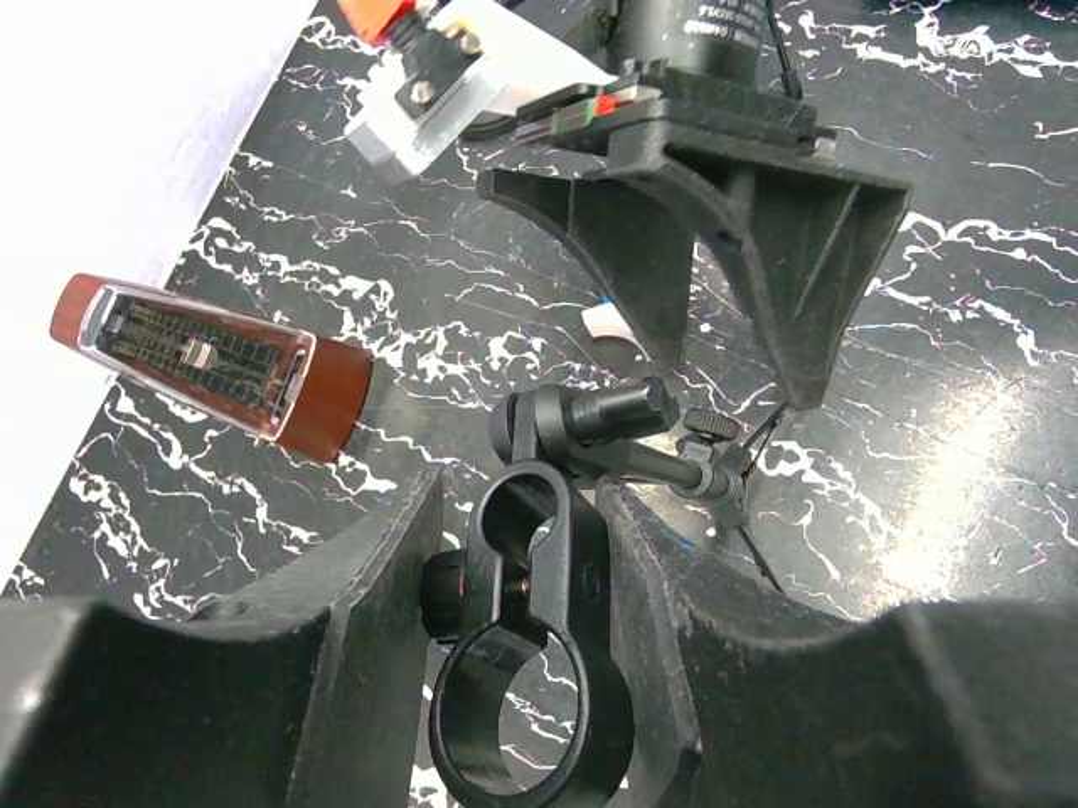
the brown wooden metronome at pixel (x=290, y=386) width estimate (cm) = 6.1
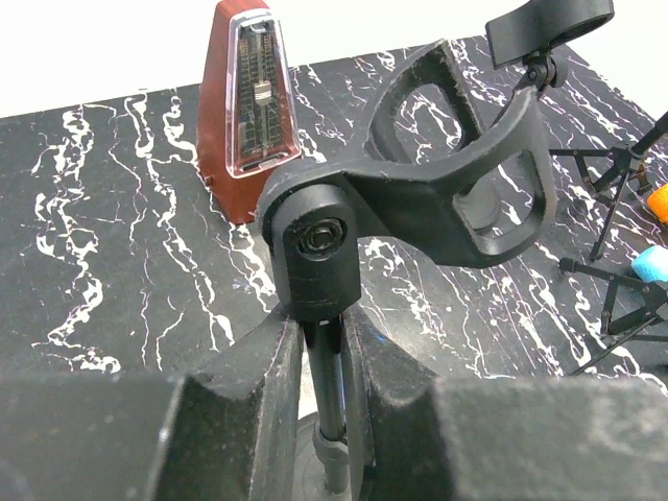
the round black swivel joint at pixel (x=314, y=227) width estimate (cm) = 2.1
